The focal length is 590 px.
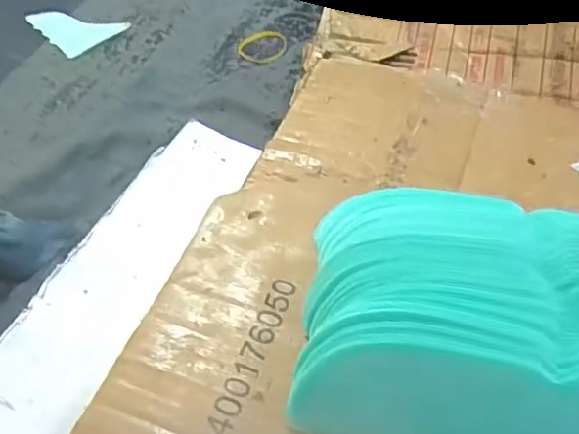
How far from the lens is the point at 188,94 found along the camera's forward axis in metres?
0.491

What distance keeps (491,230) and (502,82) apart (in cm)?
19.4

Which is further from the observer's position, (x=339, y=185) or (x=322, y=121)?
(x=322, y=121)

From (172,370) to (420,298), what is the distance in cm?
14.1

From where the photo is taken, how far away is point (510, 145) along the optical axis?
0.425 metres

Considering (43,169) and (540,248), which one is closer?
(540,248)

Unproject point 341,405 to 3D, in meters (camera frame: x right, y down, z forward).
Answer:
(0.026, 0.094, 0.293)

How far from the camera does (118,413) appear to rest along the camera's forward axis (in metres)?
0.308

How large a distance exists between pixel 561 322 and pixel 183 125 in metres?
0.304

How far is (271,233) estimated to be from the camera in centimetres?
37.7

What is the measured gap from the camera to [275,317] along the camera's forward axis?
0.341m

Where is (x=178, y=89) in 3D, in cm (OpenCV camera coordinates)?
(-9.4, -10.8, 49.5)

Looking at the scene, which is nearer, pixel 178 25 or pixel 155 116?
pixel 155 116

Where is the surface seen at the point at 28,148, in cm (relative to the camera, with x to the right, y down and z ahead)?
(-19.9, -5.3, 45.0)

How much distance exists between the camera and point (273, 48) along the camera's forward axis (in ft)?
1.702

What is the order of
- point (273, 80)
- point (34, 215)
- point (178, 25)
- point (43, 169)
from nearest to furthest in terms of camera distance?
point (34, 215)
point (43, 169)
point (273, 80)
point (178, 25)

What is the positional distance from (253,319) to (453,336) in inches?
4.45

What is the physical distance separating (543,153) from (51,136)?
1.212ft

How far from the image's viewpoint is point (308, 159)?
0.423 metres

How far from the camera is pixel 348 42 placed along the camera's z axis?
0.515m

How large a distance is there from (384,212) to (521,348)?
0.359ft

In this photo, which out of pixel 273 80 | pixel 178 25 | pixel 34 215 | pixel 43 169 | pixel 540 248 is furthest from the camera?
pixel 178 25

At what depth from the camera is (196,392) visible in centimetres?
31.5
